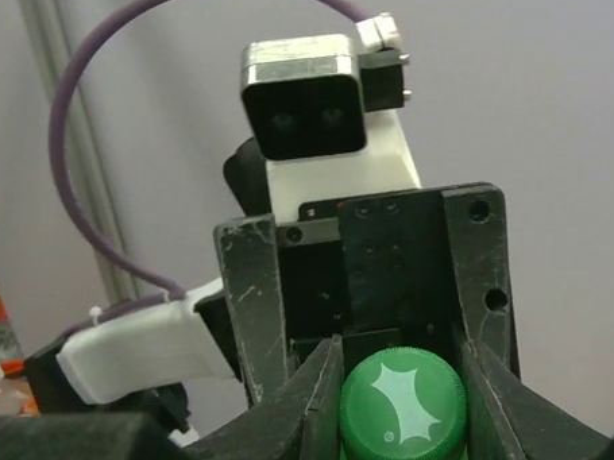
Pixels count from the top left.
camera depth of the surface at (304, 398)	4 inches
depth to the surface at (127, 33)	26 inches
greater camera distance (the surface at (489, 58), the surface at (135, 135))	the surface at (135, 135)
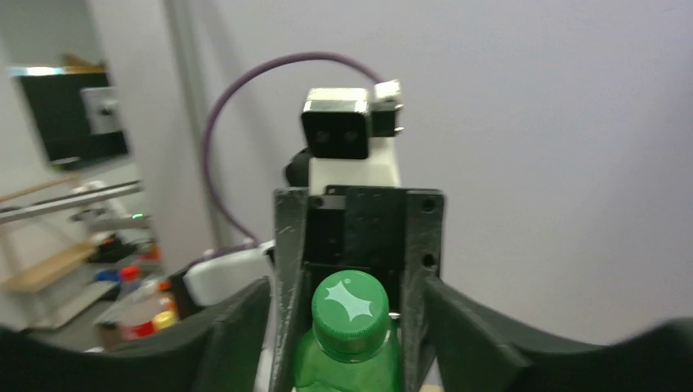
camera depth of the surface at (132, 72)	31 inches
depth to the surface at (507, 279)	27 inches
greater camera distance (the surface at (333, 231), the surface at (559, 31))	the surface at (559, 31)
